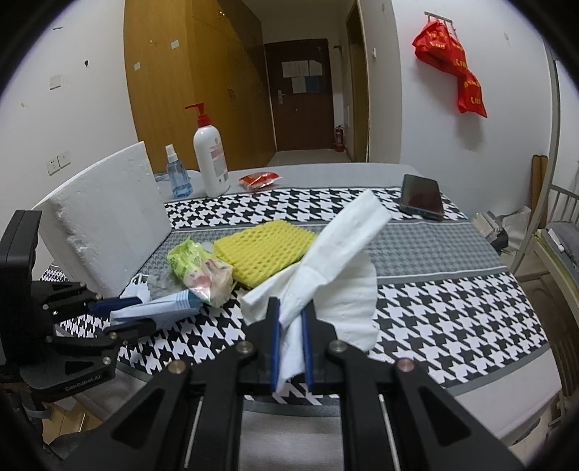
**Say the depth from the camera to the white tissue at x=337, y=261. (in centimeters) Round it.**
13 cm

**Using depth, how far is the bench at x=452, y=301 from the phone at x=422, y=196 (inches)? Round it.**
9 in

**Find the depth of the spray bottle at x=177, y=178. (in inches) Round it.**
18 in

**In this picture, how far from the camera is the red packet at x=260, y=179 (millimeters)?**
415 mm

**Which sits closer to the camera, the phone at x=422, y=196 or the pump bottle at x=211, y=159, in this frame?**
the phone

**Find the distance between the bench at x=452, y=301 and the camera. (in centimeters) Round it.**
17 cm

